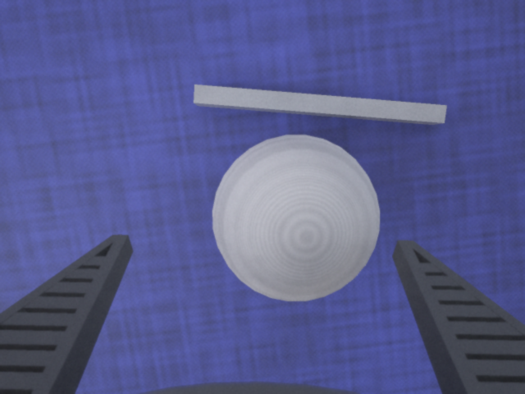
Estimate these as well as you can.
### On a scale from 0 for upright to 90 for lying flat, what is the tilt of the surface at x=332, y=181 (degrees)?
~54 degrees

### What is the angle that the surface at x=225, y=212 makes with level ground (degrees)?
~55 degrees

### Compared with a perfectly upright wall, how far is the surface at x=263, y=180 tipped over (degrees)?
~52 degrees

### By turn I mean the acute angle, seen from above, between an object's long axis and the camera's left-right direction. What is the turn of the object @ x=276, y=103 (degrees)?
~4 degrees

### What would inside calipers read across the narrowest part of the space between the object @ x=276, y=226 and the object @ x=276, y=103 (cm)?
~2 centimetres

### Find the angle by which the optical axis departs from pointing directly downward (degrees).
~8 degrees

